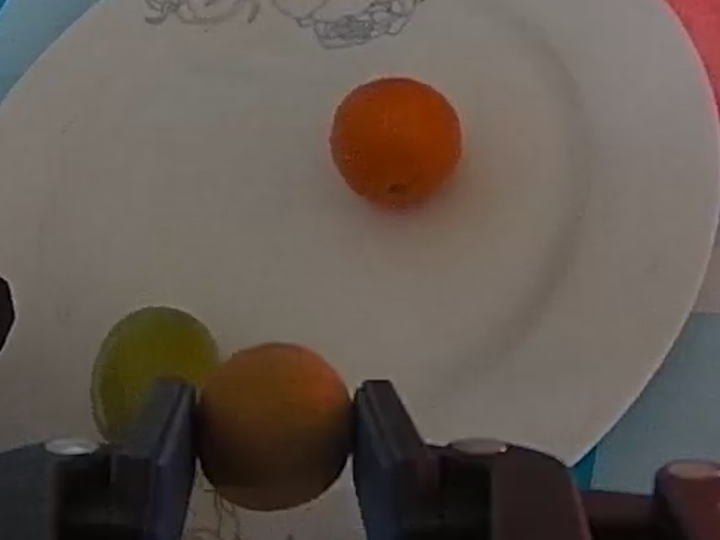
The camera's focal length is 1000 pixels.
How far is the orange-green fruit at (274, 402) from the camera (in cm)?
13.9
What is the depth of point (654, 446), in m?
0.184
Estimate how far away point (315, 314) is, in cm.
22.5
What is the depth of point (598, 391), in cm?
18.0
